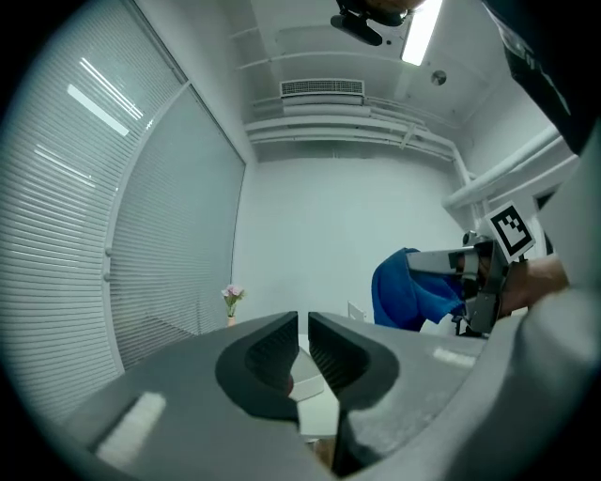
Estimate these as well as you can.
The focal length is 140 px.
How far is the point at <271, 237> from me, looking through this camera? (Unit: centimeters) approx. 152.8 cm
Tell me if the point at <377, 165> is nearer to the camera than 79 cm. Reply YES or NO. NO
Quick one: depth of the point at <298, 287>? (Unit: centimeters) approx. 139.5 cm
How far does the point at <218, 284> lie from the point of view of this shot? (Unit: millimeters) approx. 1105 mm
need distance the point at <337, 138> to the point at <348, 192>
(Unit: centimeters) approx. 67.6 cm
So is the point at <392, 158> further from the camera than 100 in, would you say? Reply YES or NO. NO
